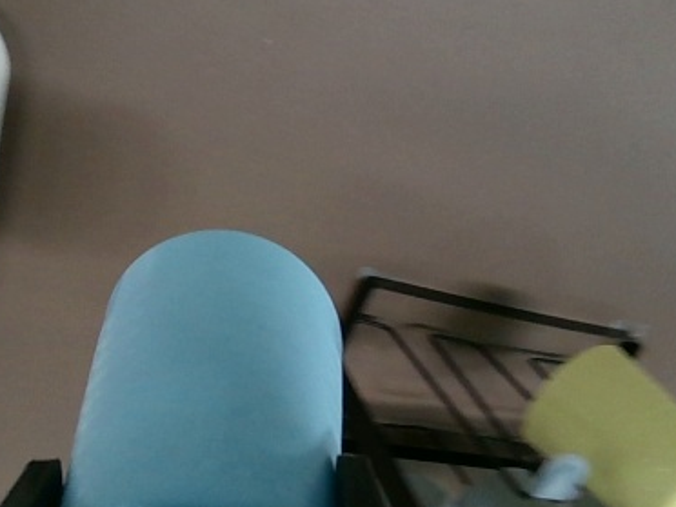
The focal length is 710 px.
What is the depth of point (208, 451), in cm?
13.0
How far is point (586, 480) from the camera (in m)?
0.372
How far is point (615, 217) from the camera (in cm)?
45.6
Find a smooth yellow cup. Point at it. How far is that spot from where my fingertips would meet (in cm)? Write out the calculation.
Where the fingertips would meet: at (199, 488), depth: about 16.4 cm
Smooth yellow cup: at (664, 473), depth: about 34.6 cm
Forward = object depth - fingertip depth = 34.6 - 16.4 = 18.2 cm
Right of the fingertips: about 21.9 cm
Down from the fingertips: about 6.2 cm
Straight-line distance = sqrt(forward^2 + right^2 + down^2) = sqrt(18.2^2 + 21.9^2 + 6.2^2) = 29.1 cm
